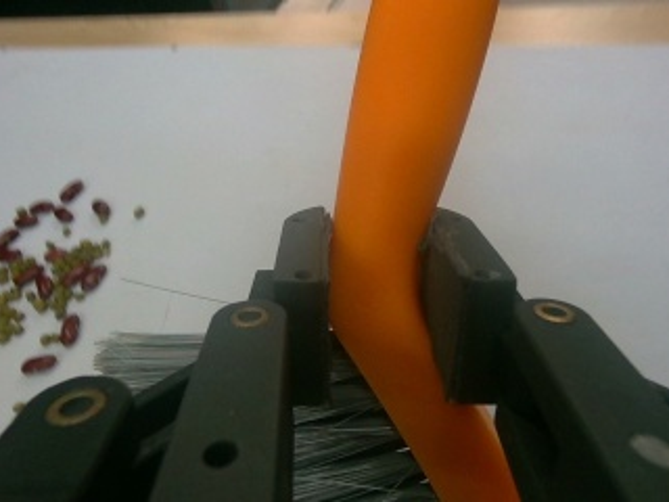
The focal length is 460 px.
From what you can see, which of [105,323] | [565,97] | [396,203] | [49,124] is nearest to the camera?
[396,203]

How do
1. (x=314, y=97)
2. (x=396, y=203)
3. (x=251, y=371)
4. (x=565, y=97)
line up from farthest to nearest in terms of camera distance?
(x=314, y=97) → (x=565, y=97) → (x=396, y=203) → (x=251, y=371)

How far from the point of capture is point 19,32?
1.678 ft

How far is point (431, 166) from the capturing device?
0.272 ft

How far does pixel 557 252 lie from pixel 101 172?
27.0cm

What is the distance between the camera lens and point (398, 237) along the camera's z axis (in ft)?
0.29

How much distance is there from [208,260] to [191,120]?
133 mm

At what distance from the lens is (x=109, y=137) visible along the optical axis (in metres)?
0.32

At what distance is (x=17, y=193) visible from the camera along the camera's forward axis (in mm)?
294

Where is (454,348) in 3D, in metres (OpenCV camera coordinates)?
(0.021, 0.017, 0.079)

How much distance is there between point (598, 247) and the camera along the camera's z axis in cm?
19.6

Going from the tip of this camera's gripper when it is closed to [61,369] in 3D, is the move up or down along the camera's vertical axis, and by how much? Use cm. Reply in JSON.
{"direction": "down", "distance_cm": 4.6}

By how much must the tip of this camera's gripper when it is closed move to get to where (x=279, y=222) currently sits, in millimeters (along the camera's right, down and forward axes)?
(-39, -21, 126)

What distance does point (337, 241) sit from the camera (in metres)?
0.09

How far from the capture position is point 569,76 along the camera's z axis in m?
0.28

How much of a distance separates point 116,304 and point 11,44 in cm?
43.7

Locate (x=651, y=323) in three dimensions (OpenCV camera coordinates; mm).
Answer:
(122, 28, 172)

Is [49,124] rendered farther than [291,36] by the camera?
No

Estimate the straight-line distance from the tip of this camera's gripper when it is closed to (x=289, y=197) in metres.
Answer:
0.15

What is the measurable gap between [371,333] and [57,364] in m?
0.17

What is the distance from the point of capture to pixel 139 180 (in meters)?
0.28

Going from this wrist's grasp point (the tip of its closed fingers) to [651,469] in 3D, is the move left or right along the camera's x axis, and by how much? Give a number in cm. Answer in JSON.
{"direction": "right", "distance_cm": 2.1}

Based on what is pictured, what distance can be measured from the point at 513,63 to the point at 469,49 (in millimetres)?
256

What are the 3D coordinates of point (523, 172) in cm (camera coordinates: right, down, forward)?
(9.7, -4.0, 23.2)

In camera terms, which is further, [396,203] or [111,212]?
[111,212]

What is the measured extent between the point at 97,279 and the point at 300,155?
0.13 metres

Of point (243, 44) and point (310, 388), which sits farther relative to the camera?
point (243, 44)
